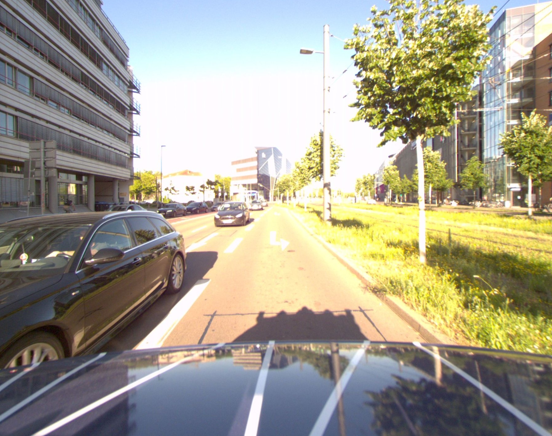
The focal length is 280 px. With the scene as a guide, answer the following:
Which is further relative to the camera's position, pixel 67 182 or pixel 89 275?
pixel 67 182

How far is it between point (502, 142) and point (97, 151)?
34.3 metres

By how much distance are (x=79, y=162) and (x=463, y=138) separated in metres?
66.1

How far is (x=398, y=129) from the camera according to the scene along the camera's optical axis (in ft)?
18.7

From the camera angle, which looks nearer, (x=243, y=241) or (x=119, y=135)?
(x=243, y=241)

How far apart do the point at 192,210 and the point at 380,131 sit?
30809mm

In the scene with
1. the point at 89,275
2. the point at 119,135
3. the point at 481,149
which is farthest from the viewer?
the point at 481,149

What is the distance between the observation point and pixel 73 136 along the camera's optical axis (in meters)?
24.2

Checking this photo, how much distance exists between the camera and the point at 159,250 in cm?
437

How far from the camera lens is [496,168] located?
4527 cm

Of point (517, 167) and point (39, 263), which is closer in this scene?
point (39, 263)

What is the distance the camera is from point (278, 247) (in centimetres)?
963

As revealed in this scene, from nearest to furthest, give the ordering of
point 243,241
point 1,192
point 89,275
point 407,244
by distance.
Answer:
point 89,275
point 407,244
point 243,241
point 1,192

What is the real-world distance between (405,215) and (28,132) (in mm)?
30478

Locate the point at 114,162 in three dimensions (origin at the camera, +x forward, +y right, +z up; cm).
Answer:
(3248, -1905, 659)

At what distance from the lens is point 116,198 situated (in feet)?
114

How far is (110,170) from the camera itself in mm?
31419

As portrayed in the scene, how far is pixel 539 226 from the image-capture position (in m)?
14.3

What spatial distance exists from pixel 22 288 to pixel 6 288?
0.27 m

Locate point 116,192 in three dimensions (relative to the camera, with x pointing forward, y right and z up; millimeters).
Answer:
(34549, -19860, 3240)

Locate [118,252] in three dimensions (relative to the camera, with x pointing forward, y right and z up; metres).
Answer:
(3.47, -1.95, -0.42)

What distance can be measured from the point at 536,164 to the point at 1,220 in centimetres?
3278

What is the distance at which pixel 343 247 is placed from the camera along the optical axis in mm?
8639
